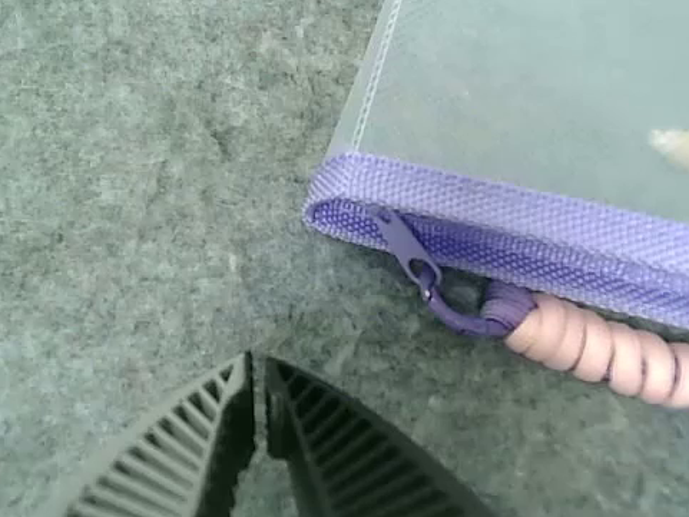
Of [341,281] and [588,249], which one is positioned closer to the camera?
[588,249]

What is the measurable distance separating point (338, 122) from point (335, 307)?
0.048 meters

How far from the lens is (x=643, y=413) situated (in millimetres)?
155

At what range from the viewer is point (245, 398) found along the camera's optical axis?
0.119 metres

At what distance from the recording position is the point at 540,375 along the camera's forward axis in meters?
0.154

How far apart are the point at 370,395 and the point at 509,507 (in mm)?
39

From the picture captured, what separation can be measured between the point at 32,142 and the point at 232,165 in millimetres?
48

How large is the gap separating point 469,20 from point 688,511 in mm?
132

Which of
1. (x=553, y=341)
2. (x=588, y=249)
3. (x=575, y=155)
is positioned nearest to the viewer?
(x=588, y=249)

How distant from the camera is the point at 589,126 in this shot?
174mm

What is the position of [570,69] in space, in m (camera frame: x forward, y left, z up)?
(0.178, -0.060, 0.051)

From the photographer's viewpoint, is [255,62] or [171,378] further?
[255,62]

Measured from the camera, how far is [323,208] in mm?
149

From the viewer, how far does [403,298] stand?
15.5 centimetres

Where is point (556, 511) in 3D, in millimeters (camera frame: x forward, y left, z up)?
(146, -47, -56)

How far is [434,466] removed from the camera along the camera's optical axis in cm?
9.6

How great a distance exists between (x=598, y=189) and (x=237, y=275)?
0.094 m

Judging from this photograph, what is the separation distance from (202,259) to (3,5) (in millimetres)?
84

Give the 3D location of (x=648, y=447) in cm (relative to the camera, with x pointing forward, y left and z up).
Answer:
(15.3, -7.0, -4.4)

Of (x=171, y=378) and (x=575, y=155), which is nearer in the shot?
(x=171, y=378)

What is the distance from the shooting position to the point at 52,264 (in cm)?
14.5

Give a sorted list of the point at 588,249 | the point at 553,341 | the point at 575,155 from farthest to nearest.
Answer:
the point at 575,155 → the point at 553,341 → the point at 588,249

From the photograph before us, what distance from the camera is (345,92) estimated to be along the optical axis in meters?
0.167
